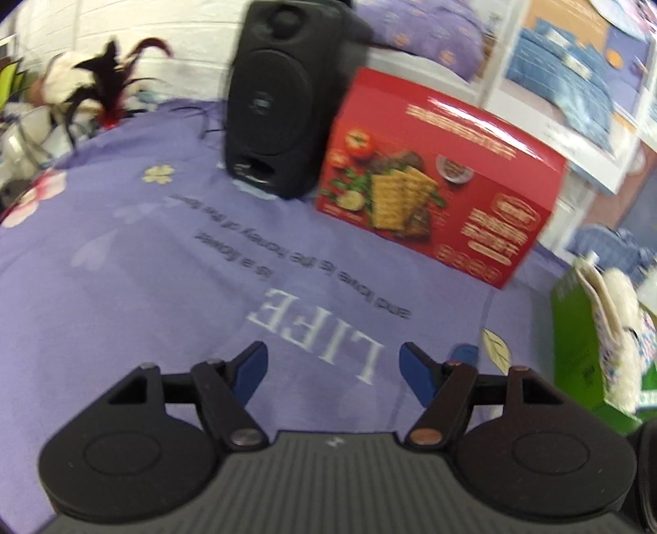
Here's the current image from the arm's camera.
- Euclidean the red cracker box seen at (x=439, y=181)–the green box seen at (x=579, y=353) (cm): 21.5
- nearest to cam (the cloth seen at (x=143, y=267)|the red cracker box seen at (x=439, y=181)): cloth
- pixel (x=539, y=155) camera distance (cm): 22.8
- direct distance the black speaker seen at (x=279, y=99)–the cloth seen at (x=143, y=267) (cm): 19.7
